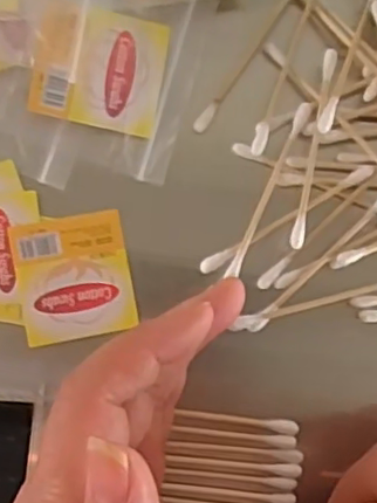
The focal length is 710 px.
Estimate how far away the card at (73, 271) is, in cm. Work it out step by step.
Opposite edges: (60, 217), (84, 338)
Physical span ≈ 4.4 cm
Span in the image = sqrt((84 - 60)^2 + (338 - 217)^2) = 123 px
Depth = focal length * physical span / span in the image = 710 * 4.4 / 123 = 25.4 cm
